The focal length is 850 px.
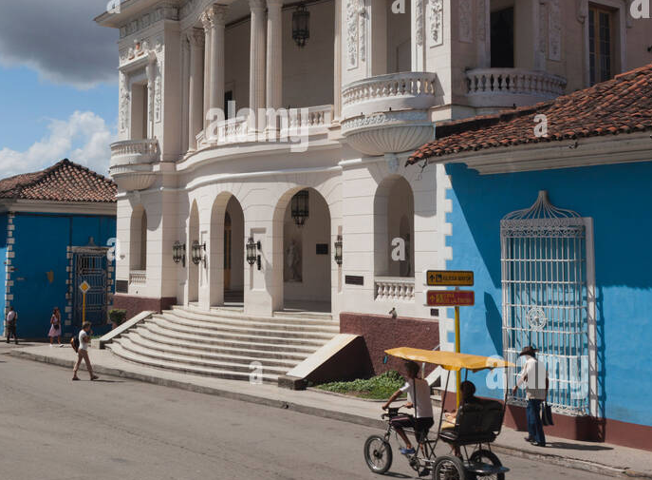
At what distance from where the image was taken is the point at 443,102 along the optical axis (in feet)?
61.9

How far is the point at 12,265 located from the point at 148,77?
9.81 meters

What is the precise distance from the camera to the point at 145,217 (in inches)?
1257

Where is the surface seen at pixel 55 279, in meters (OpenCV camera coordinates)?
(-11.31, 1.68, 34.92)

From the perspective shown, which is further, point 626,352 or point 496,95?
point 496,95

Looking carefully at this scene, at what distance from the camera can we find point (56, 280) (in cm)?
3498

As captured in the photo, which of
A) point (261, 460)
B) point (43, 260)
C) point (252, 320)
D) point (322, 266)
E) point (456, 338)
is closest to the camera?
point (261, 460)

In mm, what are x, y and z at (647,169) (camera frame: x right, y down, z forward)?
(5046, -1127, 13762)

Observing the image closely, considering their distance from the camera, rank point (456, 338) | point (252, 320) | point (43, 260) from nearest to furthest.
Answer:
1. point (456, 338)
2. point (252, 320)
3. point (43, 260)

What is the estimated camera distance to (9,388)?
66.1 ft

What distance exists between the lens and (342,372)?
66.6 ft

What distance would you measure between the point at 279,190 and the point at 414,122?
19.4 ft

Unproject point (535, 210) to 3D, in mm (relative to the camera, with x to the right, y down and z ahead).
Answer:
(3715, -543, 15454)

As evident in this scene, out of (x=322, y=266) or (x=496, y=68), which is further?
(x=322, y=266)

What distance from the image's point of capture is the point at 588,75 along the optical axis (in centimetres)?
2162

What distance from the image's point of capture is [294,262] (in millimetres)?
29497

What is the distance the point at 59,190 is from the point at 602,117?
2690 centimetres

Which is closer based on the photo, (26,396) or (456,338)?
(456,338)

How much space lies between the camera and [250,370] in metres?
21.3

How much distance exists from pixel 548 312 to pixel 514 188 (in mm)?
2309

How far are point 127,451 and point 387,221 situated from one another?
10059mm

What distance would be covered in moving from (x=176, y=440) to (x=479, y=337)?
6161mm

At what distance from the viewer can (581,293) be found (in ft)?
48.7
